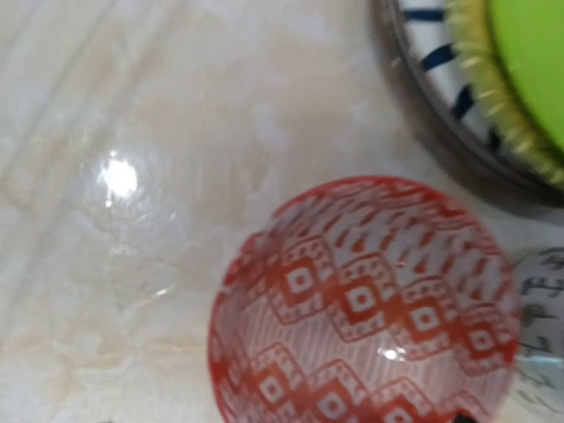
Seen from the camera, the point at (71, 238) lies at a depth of 192 mm.
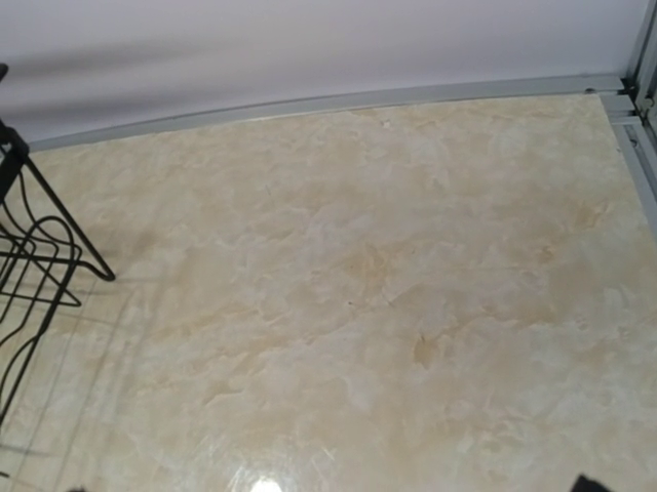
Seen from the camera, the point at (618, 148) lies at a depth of 397 mm.
